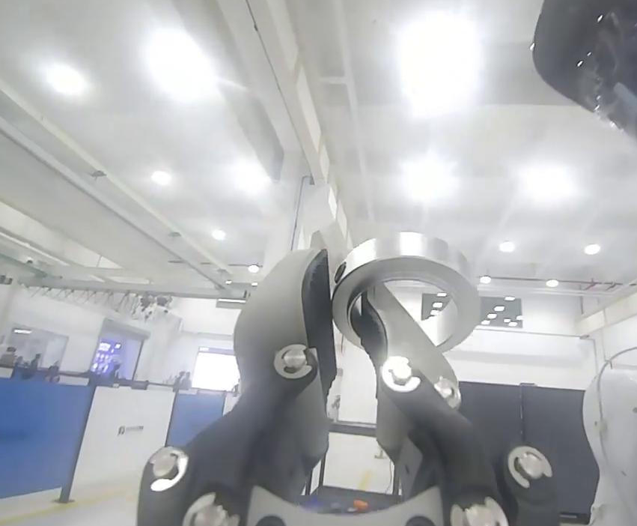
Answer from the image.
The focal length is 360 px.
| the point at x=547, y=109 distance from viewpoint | 13.6ft. |
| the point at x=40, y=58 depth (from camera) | 13.0ft. |
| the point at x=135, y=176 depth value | 17.8ft. |
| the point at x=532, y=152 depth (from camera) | 15.3ft. |
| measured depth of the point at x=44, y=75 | 13.5ft. |
